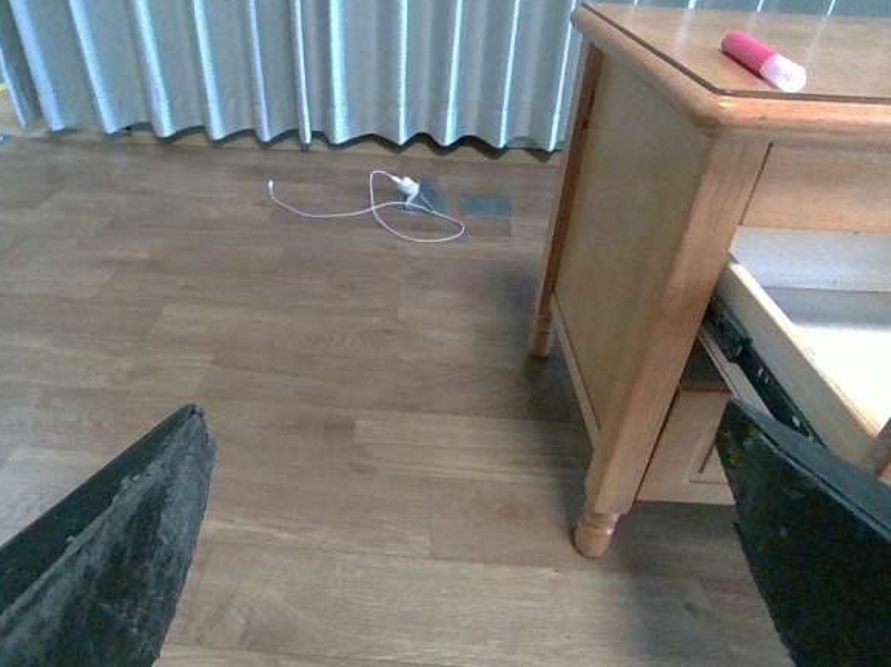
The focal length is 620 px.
Prompt: For alignment with the pink marker, would you move the gripper left or right? Reply in plain English.
Response: Relative to the end effector, the pink marker falls on the right.

Prompt: Looking through the gripper camera, what's the vertical distance between the gripper's aim line and the pink marker? Reply in plain English.
Response: In the tool frame, the up-or-down offset from the tool line to the pink marker is 5 mm up.

